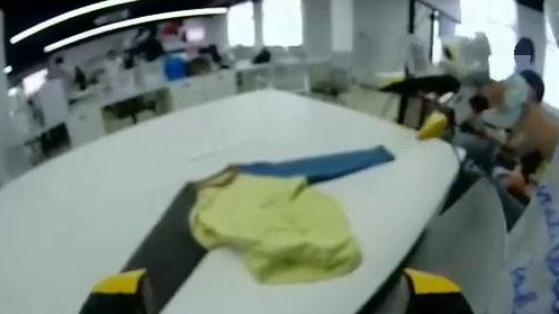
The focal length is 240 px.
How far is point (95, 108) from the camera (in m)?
1.78
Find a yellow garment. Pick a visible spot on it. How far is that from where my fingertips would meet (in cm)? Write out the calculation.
Where the fingertips would meet: pixel (269, 267), depth ≈ 12.4 cm
Yellow garment: pixel (288, 229), depth ≈ 42.2 cm
Ahead = object depth − fingertip depth = 42.2 − 12.4 = 29.8 cm
Right of the fingertips ≈ 2.9 cm
Down from the fingertips ≈ 4.6 cm
Distance = √(ahead² + right² + down²) = √(29.8² + 2.9² + 4.6²) = 30.3 cm
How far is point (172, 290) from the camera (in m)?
0.32
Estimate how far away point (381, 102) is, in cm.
356.7
